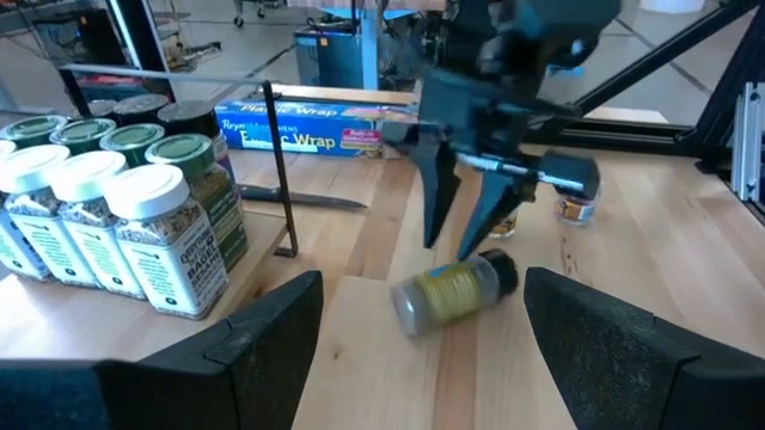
- In this image, how far are the gripper's fingertips from the dark lid seen at (495,256)?
- 0.241 m.
- The white-lidded jar seen at (80,174) sideways from the fingers: how far?
- 0.205 m left.
- How much does the wrist need to advance for the fingertips to be even with the white-lidded jar seen at (80,174)?
- 0.142 m.
